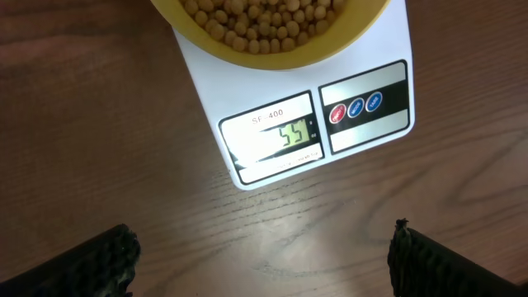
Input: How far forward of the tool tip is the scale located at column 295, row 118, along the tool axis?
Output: around 11.1 cm
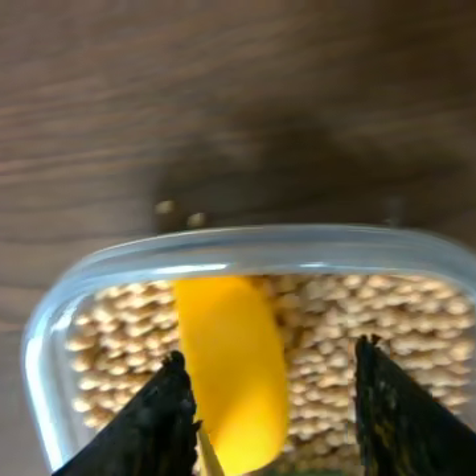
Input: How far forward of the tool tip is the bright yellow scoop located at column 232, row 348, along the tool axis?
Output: around 2.8 cm
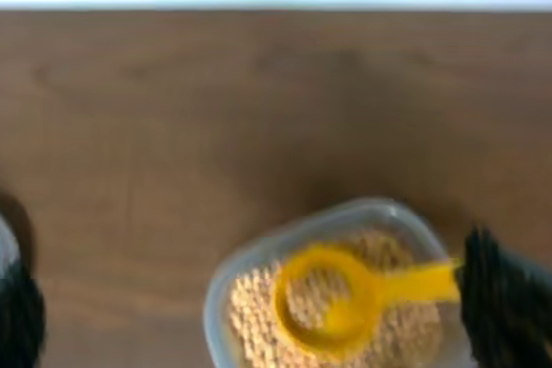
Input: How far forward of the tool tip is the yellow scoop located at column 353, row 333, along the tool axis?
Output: around 11.3 cm
